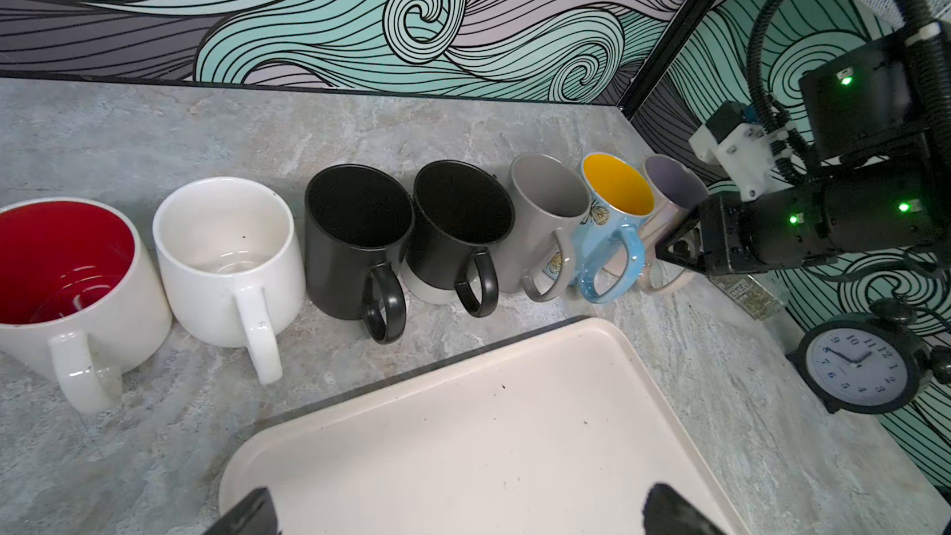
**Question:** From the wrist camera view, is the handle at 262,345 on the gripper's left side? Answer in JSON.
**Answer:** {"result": true}

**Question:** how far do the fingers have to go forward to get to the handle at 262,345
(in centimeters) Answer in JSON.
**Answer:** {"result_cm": 14.0}

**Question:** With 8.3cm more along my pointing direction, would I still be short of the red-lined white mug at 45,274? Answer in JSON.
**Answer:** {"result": true}

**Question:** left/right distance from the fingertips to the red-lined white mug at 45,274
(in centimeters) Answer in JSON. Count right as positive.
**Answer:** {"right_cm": -26.5}

